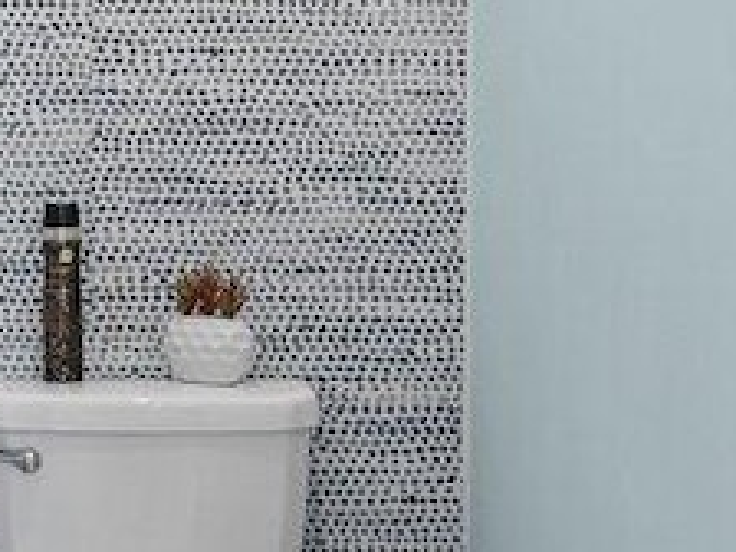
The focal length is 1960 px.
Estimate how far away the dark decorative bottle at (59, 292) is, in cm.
257.2
